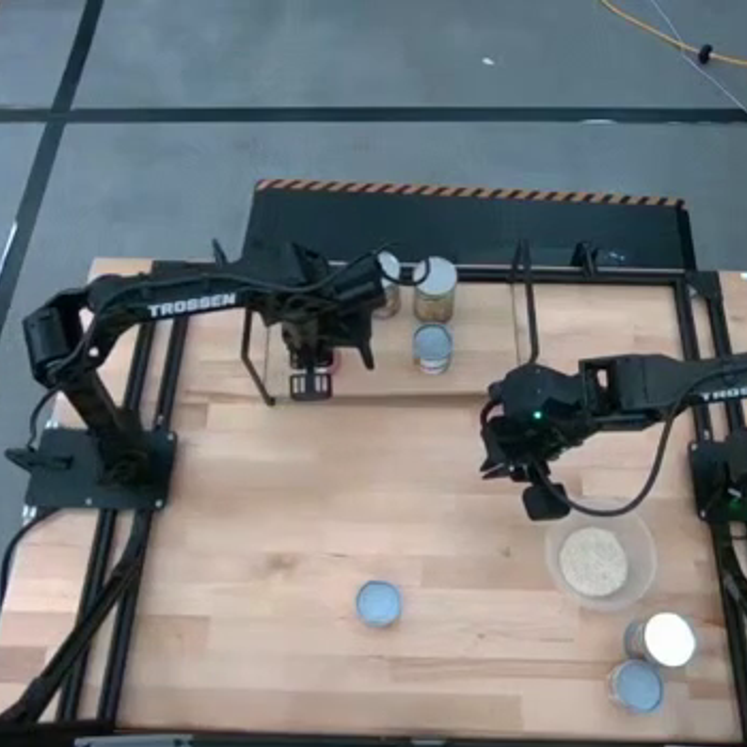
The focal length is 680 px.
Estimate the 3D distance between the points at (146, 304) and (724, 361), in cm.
59.1
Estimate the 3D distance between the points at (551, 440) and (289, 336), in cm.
35.1
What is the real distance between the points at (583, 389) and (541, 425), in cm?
8.5
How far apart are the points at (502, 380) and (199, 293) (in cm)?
38.4
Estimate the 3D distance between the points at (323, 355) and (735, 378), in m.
0.507
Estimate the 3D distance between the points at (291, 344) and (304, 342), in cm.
3.4
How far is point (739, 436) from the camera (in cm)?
91.1
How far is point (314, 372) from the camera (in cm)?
89.8
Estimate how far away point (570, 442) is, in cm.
80.0
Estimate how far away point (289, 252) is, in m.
0.752
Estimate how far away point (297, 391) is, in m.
0.891
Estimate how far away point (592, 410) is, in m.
0.733
